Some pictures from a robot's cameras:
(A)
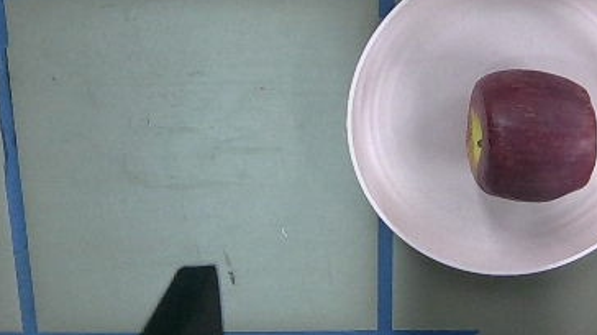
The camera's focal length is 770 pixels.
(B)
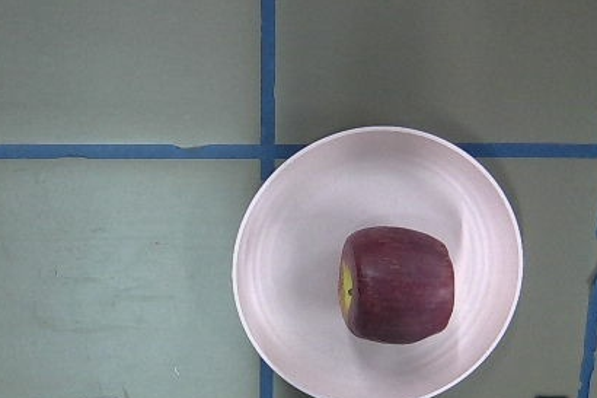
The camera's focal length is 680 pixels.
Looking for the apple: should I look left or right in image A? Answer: right
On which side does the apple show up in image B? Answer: right
